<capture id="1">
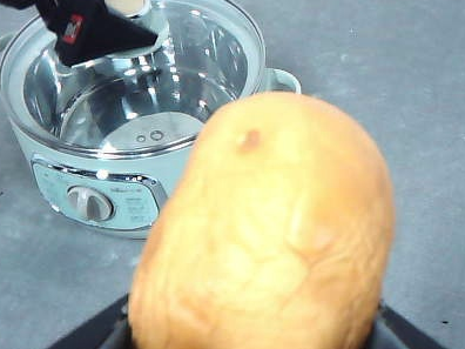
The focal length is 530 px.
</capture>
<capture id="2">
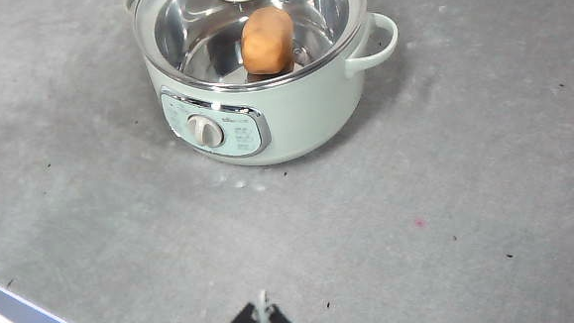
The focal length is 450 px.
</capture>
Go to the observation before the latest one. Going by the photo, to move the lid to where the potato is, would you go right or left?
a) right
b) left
a
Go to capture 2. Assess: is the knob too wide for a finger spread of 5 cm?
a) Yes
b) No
b
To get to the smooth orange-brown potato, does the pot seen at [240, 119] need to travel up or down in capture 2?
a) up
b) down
a
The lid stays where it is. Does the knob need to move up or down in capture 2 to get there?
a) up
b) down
a
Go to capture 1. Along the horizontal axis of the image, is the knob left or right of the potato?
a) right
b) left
b
